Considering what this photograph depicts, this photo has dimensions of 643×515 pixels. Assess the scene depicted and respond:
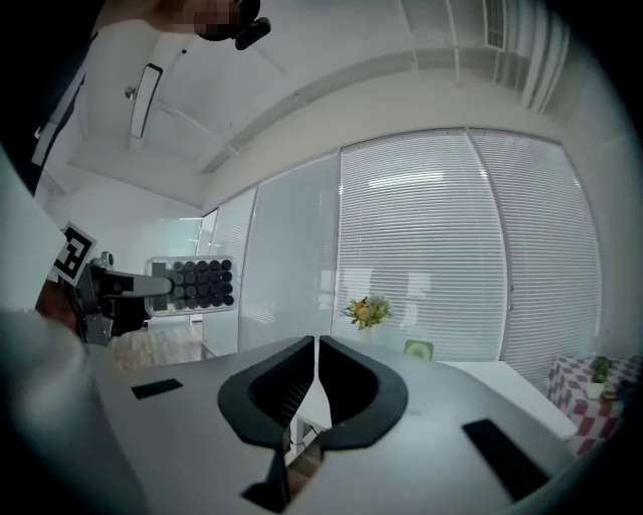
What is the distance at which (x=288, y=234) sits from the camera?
1258 mm

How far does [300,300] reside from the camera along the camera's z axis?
1104 millimetres

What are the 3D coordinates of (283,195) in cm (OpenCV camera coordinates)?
(-35.9, -60.0, 136.7)

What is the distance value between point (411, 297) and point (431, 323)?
0.599 ft

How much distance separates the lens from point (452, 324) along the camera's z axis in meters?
0.611

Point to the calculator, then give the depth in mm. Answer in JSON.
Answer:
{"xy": [194, 282], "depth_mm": 206}

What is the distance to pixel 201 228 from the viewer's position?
2.391 metres

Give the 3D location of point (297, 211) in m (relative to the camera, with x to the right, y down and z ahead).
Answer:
(-0.200, -0.396, 1.247)

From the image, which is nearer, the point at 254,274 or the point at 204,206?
the point at 254,274

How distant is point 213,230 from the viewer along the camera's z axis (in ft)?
6.753

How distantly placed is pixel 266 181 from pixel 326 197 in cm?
87.2

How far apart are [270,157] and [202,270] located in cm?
188.3

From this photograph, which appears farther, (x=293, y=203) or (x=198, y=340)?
(x=198, y=340)

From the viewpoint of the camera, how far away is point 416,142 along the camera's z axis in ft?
2.674

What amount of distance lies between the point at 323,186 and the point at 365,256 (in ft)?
2.210

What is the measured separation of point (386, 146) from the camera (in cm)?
92.9

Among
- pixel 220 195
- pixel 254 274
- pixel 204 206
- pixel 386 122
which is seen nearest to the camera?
pixel 386 122

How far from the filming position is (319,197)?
1.159 meters
